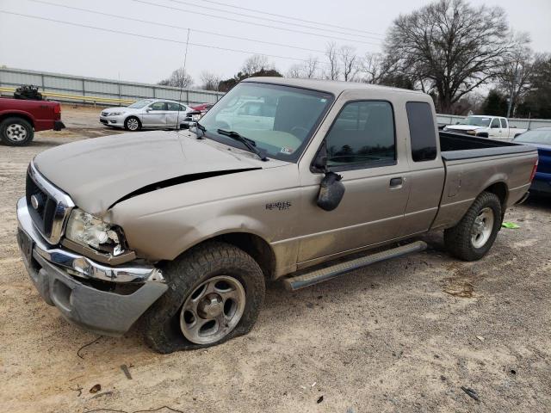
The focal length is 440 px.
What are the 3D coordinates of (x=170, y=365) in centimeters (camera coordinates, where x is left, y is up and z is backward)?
(70, -106, -294)

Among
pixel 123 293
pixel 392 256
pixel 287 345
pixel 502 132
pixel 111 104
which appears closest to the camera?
pixel 123 293

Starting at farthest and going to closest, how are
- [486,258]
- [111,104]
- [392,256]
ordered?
[111,104]
[486,258]
[392,256]

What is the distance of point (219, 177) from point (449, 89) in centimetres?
5900

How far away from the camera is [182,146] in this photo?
3445 mm

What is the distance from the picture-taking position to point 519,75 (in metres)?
53.2

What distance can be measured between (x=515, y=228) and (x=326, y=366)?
5.37 meters

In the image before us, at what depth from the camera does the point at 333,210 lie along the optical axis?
346 cm

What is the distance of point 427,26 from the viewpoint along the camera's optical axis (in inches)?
2119

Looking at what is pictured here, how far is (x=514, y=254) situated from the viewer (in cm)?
584

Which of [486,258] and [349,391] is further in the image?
[486,258]

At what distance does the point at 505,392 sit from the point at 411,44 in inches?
2267

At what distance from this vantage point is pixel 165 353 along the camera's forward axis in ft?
9.88

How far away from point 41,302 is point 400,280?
134 inches

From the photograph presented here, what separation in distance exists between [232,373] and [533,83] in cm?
6211

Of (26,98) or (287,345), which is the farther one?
(26,98)

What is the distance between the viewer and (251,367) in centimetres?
300

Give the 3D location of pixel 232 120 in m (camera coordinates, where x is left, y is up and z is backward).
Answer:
(0.39, 0.77, -3.92)

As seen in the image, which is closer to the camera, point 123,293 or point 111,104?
point 123,293

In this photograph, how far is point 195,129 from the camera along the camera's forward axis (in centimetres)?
405

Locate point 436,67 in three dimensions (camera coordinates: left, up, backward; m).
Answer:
(-19.72, 17.08, -54.12)

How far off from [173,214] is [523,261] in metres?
4.83

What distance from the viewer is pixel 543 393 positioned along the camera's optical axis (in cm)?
301
